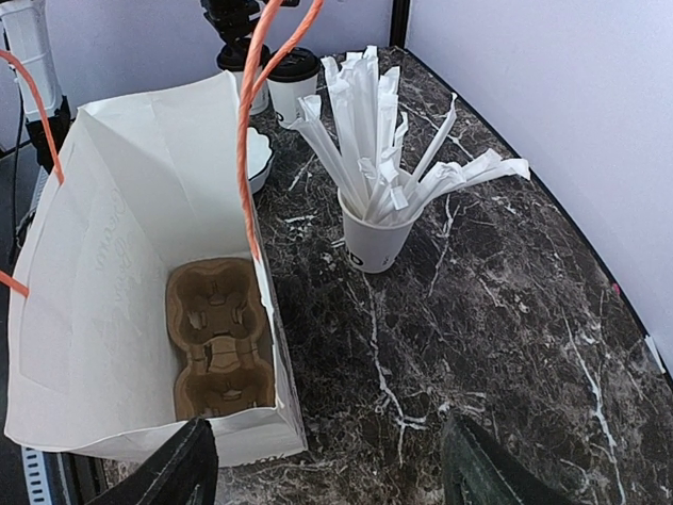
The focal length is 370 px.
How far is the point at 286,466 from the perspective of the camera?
0.319 metres

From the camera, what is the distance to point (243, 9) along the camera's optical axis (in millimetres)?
420

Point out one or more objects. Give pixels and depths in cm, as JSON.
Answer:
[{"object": "cardboard cup carrier", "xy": [219, 348], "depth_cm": 33.3}]

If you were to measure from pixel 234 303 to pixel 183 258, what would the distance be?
0.257 feet

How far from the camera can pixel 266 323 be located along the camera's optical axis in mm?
368

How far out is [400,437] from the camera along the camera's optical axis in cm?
33.5

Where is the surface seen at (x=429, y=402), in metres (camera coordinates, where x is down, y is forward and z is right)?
(0.157, 0.355, 0.099)

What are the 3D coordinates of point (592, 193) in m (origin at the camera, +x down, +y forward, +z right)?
(-0.090, 0.459, 0.392)

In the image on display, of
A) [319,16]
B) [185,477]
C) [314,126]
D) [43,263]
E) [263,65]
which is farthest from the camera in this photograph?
[319,16]

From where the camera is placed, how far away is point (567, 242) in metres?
0.470

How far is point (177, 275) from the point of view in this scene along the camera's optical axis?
0.363m

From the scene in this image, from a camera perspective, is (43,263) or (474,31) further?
(474,31)

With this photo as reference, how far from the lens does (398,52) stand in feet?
2.461

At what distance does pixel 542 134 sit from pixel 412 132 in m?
0.224

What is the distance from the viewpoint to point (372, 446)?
330 mm

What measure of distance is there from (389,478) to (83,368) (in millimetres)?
292

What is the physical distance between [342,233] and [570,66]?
16.72 inches
